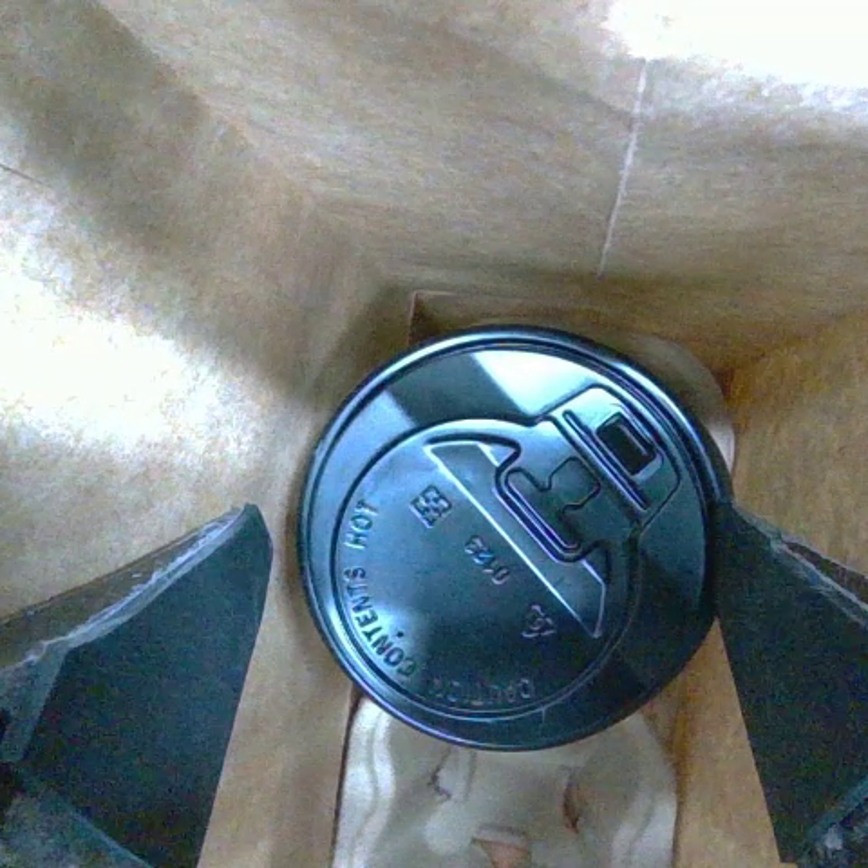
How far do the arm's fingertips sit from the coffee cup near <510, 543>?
0.7 cm.
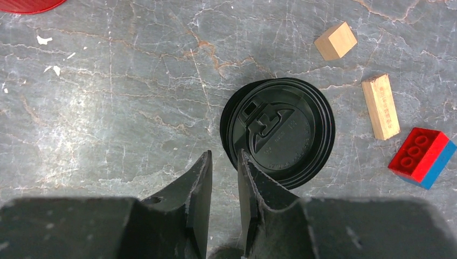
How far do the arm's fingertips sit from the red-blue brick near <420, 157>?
26.9 cm.
